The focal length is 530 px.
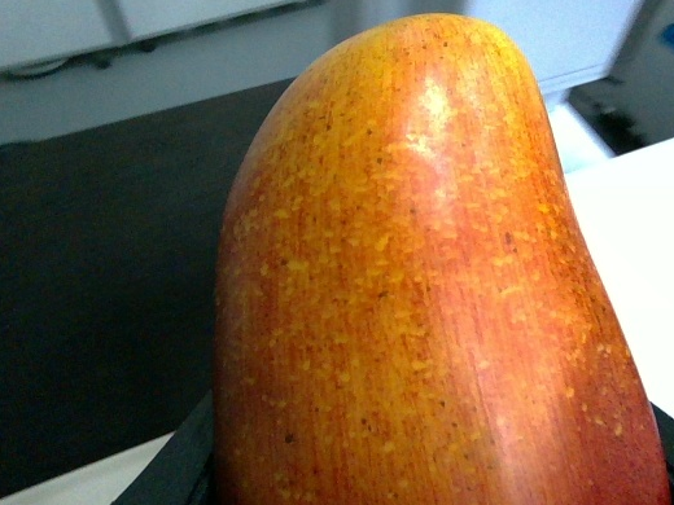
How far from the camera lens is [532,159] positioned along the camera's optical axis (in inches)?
2.73

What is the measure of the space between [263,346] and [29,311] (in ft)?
1.326

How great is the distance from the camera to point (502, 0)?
26.6 cm

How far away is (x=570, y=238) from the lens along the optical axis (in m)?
0.068

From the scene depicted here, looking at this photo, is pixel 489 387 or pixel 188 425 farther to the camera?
pixel 188 425

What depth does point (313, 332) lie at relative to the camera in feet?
0.201

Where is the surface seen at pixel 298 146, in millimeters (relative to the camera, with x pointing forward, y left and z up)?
(69, 5, 14)

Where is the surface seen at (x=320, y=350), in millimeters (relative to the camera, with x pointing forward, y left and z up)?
(60, 2, -11)

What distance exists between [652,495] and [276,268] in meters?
0.053

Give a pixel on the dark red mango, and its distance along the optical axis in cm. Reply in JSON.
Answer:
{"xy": [430, 301], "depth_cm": 5.9}

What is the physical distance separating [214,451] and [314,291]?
0.029 meters

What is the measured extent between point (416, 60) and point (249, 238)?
3.3 centimetres

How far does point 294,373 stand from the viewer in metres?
0.061

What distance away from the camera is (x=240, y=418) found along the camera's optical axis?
0.065 meters

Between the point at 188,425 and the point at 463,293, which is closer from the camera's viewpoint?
the point at 463,293

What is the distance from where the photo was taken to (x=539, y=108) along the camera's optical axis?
77 mm

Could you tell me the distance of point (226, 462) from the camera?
0.067 meters
